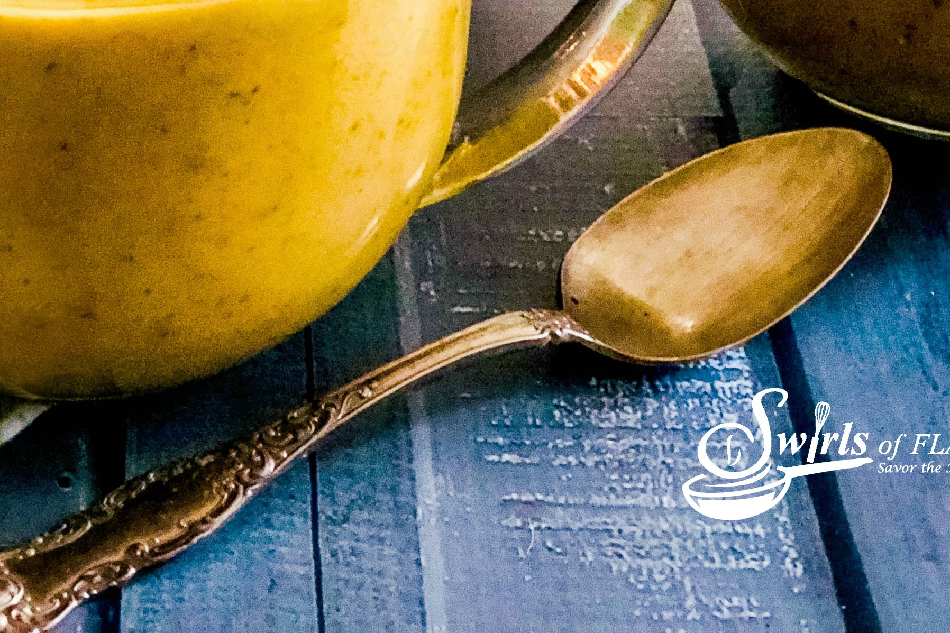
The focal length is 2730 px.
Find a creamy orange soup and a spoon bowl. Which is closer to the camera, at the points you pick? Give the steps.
Creamy orange soup: at (72, 57), depth ~ 32.3 cm
Spoon bowl: at (724, 242), depth ~ 40.4 cm
Compare the depths: 32.3 < 40.4
Closer: creamy orange soup
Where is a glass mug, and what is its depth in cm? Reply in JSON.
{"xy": [113, 41], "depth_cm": 32.3}
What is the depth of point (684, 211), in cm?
40.8
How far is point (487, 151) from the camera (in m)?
0.395
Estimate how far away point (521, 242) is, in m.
0.408
